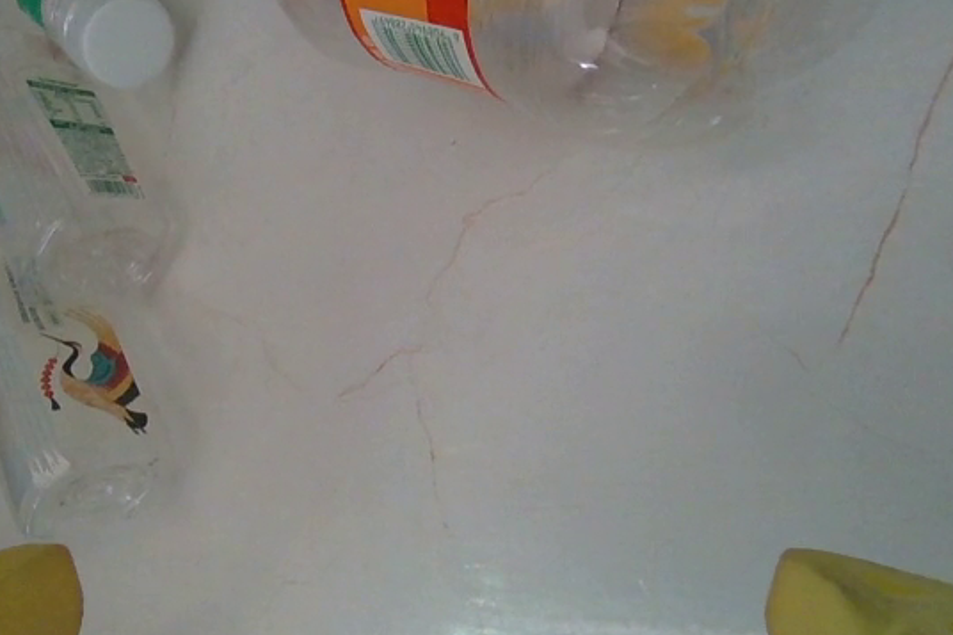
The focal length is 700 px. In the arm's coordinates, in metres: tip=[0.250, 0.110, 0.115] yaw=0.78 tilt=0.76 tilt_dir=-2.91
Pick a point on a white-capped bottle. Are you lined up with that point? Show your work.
White-capped bottle: at (72, 210)
Spot straight below the gripper: (684, 433)
Error right in the picture: about -0.216 m
Error up in the picture: about 0.062 m
Picture right, in the arm's axes = (cos(yaw), sin(yaw)) = (cos(0.78), sin(0.78)) = (0.711, 0.703)
Picture up, in the arm's axes = (-sin(yaw), cos(yaw)) = (-0.703, 0.711)
Move = error right * picture right + error up * picture up = -0.216 * (0.711, 0.703) + 0.062 * (-0.703, 0.711) = (-0.197, -0.108) m
Goal = tip + move = (0.250, 0.110) + (-0.197, -0.108) = (0.053, 0.002) m
Length of the move = sqrt((-0.197)^2 + (-0.108)^2) = 0.225 m
Lined up (within 0.02 m)? 0.225 >= 0.02, so no
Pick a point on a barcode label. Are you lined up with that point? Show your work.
Barcode label: at (415, 45)
Spot straight below the gripper: (684, 433)
Error right in the picture: about -0.046 m
Error up in the picture: about 0.091 m
Picture right, in the arm's axes = (cos(yaw), sin(yaw)) = (cos(0.78), sin(0.78)) = (0.711, 0.703)
Picture up, in the arm's axes = (-sin(yaw), cos(yaw)) = (-0.703, 0.711)
Move = error right * picture right + error up * picture up = -0.046 * (0.711, 0.703) + 0.091 * (-0.703, 0.711) = (-0.097, 0.032) m
Goal = tip + move = (0.250, 0.110) + (-0.097, 0.032) = (0.153, 0.142) m
Length of the move = sqrt((-0.097)^2 + 0.032^2) = 0.102 m
Lined up (within 0.02 m)? 0.102 >= 0.02, so no
